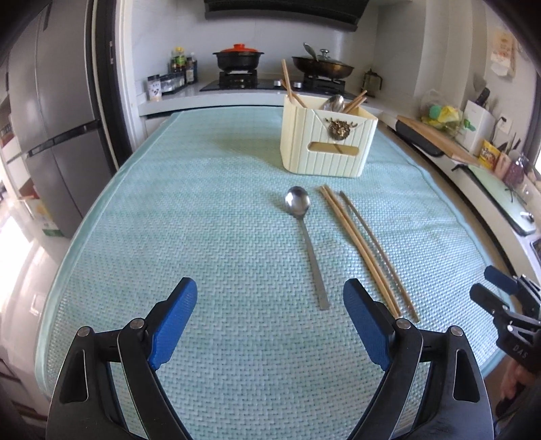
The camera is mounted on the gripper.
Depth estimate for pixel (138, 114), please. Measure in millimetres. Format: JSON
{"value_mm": 632}
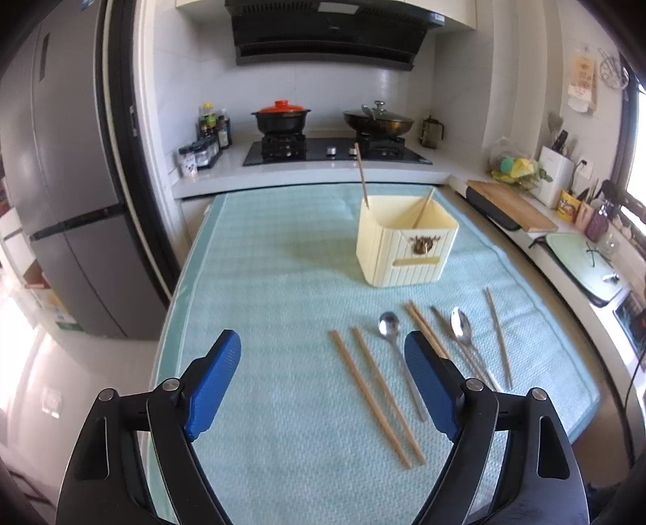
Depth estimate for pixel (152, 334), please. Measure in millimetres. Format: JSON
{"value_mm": 1065}
